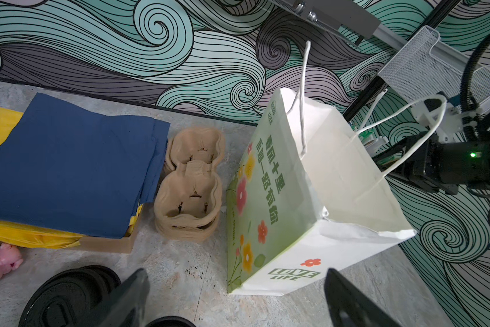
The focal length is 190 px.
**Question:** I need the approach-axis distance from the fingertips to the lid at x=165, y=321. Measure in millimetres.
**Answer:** 48

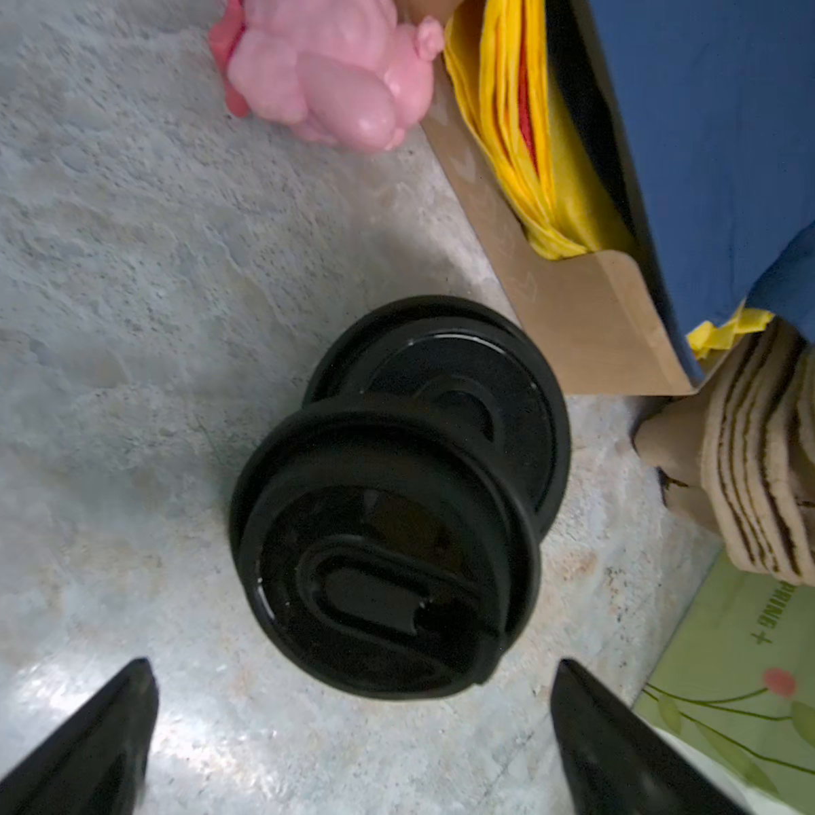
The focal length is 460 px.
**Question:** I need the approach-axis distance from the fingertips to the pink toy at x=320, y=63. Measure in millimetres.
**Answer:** 80

